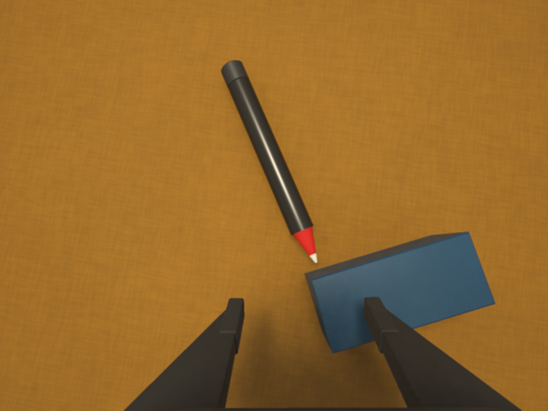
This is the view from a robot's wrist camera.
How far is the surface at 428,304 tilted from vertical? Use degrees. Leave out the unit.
90
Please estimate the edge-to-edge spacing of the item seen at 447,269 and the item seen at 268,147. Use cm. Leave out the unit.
0.5
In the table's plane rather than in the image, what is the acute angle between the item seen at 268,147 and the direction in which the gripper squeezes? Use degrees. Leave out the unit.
68
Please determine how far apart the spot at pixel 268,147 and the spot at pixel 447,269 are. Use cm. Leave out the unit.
12.1
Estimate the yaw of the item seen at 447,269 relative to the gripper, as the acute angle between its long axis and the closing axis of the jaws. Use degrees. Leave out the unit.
16
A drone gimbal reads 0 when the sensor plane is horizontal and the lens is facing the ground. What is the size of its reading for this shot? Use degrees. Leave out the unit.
7
